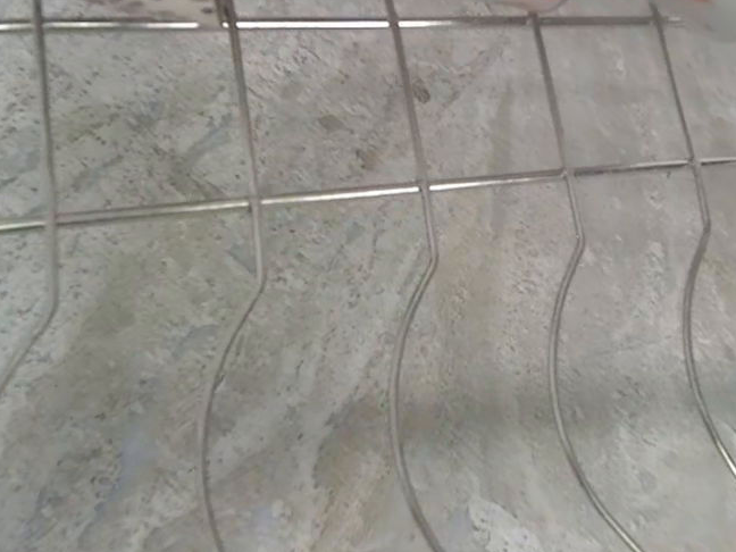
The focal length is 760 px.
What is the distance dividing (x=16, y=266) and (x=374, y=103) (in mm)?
96

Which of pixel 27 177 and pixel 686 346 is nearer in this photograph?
pixel 27 177

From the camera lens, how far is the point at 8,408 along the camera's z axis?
0.18 meters

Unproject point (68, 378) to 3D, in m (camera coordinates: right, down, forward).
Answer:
(-0.065, 0.021, 0.184)

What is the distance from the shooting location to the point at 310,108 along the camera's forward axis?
21.1cm

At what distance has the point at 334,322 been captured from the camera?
0.20 metres

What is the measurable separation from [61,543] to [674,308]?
16.6 cm

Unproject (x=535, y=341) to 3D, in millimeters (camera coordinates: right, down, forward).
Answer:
(47, 17, 207)

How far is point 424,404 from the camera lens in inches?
7.76

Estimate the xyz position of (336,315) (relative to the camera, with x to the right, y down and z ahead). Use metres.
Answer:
(-0.007, 0.009, 0.198)

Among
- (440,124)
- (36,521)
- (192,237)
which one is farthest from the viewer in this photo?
(440,124)

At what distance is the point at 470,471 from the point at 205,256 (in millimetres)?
83

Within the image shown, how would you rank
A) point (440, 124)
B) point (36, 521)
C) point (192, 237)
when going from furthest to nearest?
point (440, 124)
point (192, 237)
point (36, 521)

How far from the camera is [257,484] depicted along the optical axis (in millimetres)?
185

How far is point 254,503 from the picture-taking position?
184mm

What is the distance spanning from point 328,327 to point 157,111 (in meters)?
0.07

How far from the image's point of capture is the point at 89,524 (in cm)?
17.7

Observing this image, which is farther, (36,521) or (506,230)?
(506,230)

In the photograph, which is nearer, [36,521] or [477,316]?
[36,521]

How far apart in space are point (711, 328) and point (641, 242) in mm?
32

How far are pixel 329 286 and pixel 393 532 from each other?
58 mm

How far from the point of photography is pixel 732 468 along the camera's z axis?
20.7cm

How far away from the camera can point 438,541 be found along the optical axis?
189 millimetres
